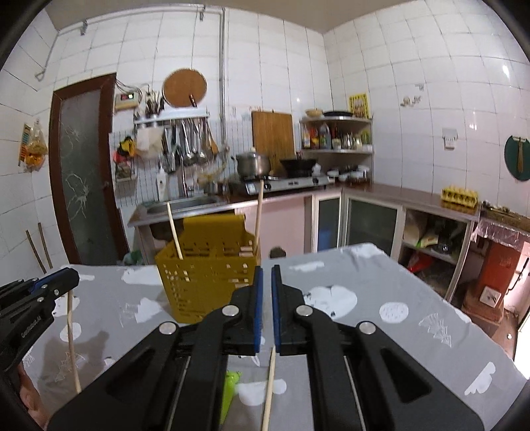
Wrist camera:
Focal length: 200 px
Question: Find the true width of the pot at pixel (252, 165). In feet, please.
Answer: 0.8 feet

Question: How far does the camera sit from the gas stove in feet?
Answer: 4.1 feet

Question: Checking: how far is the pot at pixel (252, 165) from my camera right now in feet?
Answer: 4.5 feet

